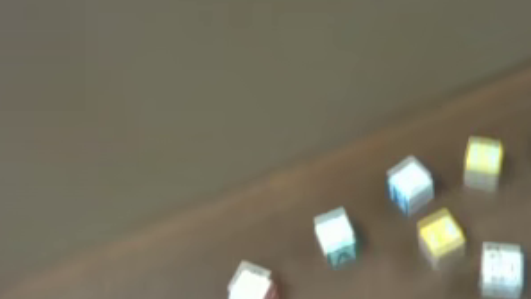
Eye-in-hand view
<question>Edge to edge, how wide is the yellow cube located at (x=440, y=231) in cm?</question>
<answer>3.7</answer>
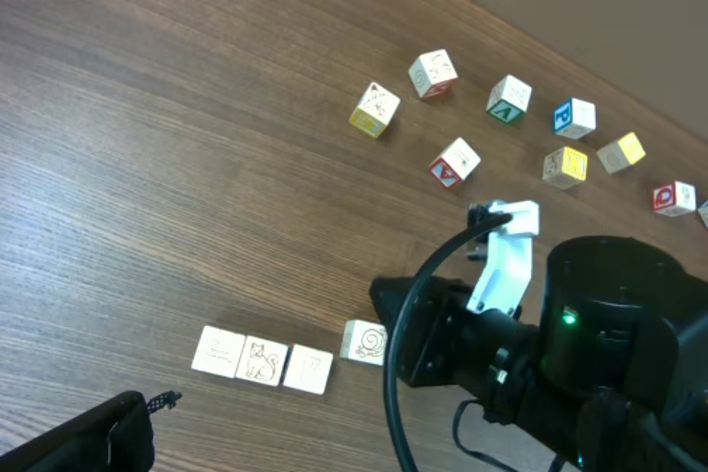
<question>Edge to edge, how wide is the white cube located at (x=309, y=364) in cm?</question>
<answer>3.0</answer>
